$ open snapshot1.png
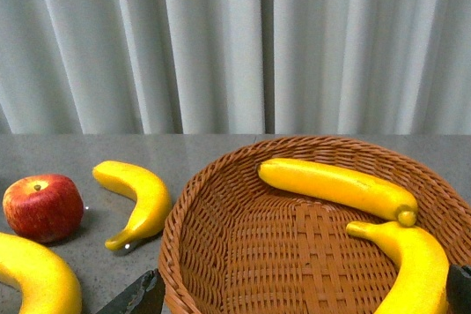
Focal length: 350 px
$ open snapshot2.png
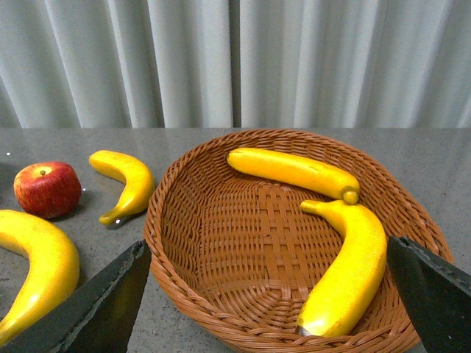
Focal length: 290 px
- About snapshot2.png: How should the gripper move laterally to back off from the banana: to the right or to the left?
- right
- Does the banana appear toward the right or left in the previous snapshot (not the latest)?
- left
